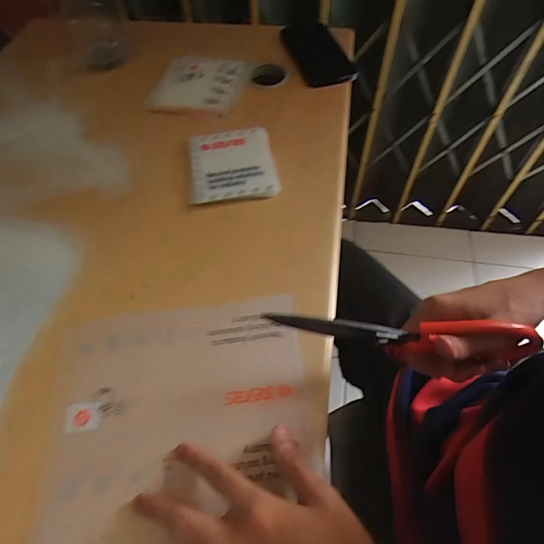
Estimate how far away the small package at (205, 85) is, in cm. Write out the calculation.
Opposite edges: (145, 105), (252, 66)
Physical span: about 16.3 cm
Span in the image = sqrt((252 - 145)^2 + (105 - 66)^2) = 114 px
Focal length: about 370 px
Depth = focal length * physical span / span in the image = 370 * 16.3 / 114 = 52.9 cm
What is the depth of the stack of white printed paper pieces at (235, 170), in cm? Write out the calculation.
Opposite edges: (190, 176), (279, 177)
Physical span: about 10.5 cm
Span in the image = sqrt((279 - 190)^2 + (177 - 176)^2) = 89 px
Depth = focal length * physical span / span in the image = 370 * 10.5 / 89 = 43.7 cm
